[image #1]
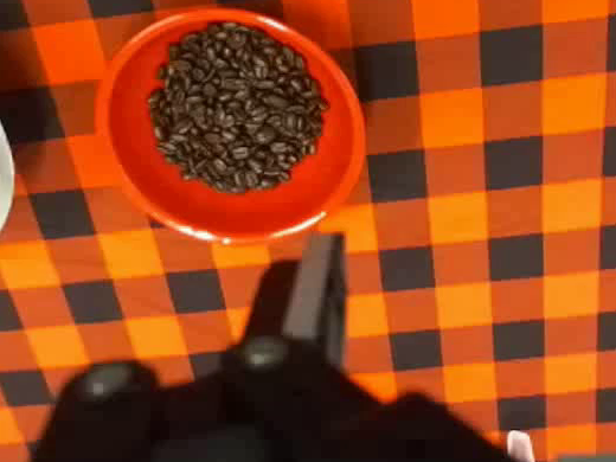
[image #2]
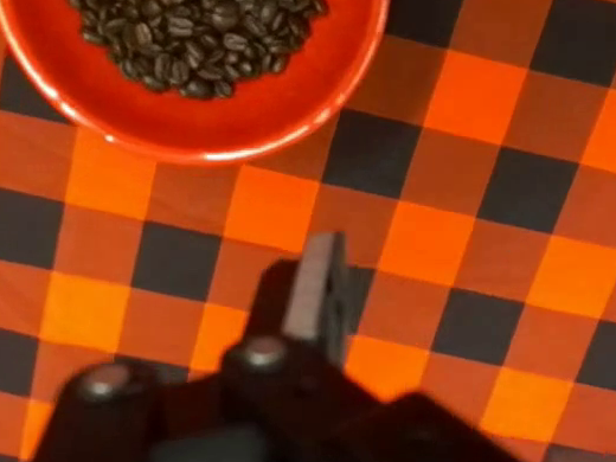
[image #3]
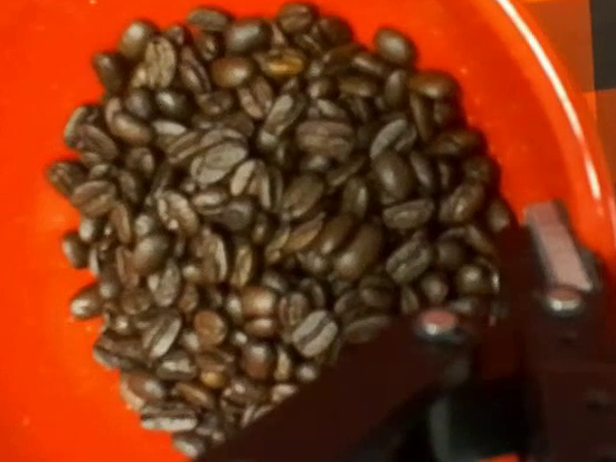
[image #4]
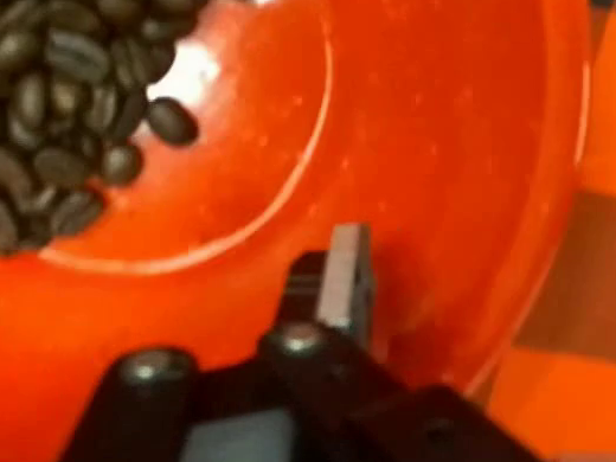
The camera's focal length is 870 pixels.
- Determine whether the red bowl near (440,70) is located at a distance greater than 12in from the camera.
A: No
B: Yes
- A
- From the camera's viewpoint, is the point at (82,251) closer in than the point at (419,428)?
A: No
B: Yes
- A
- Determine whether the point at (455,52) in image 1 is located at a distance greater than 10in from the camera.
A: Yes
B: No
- A
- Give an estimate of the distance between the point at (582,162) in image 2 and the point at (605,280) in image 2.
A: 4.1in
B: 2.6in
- B
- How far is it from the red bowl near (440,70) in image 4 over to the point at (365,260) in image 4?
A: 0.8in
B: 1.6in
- B
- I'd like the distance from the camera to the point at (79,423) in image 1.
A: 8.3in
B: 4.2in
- B
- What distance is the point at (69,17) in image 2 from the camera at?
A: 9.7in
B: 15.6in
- B
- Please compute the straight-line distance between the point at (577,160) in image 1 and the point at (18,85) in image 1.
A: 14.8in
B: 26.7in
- A
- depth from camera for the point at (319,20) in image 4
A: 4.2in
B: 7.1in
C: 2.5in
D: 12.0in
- B
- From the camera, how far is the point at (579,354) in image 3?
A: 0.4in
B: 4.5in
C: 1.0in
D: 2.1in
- B
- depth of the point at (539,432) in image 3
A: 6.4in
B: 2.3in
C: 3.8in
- C
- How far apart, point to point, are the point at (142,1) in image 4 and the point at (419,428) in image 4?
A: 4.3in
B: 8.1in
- A
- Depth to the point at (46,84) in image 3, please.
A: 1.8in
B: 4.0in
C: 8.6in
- C
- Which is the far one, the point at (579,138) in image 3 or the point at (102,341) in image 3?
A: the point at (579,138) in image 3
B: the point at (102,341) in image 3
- B
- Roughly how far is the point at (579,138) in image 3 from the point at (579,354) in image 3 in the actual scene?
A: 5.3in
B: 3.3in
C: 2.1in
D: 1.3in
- C
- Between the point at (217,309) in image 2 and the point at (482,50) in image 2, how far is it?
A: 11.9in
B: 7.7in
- B
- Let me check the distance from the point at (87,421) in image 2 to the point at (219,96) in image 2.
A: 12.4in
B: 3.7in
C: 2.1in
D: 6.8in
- A
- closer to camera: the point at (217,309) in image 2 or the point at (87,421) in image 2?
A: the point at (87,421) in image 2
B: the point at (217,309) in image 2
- A
